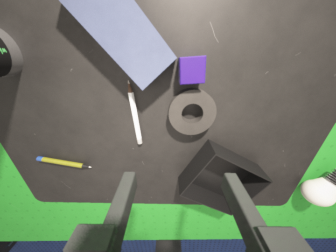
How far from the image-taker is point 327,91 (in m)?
0.199

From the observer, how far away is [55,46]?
0.177 metres

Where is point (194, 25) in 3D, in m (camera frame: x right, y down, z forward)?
(0.033, -0.126, 0.166)

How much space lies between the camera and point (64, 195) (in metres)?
0.305

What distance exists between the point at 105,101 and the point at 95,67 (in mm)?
48

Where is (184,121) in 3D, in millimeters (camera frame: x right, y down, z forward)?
(24, -7, 202)

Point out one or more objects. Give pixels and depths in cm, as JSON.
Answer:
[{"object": "tray", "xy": [213, 175], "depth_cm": 27.0}, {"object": "bulb", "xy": [320, 190], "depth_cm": 24.3}, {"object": "block", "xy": [192, 70], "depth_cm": 16.0}, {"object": "pencil", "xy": [134, 113], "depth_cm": 20.9}, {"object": "pen", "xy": [61, 162], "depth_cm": 25.3}]

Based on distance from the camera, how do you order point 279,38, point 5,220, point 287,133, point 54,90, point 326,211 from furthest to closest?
point 5,220, point 326,211, point 287,133, point 54,90, point 279,38

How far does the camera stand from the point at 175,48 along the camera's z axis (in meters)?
0.177

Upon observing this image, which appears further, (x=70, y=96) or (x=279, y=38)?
(x=70, y=96)

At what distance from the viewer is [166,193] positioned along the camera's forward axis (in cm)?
29.8

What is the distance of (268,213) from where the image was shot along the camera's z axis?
32.7 cm

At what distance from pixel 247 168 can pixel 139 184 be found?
210mm

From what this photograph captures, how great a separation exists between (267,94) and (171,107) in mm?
149

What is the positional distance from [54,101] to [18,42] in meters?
0.083

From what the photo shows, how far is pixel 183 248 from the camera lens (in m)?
1.905

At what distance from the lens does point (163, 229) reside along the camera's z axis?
360 millimetres

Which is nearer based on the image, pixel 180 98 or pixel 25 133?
pixel 180 98
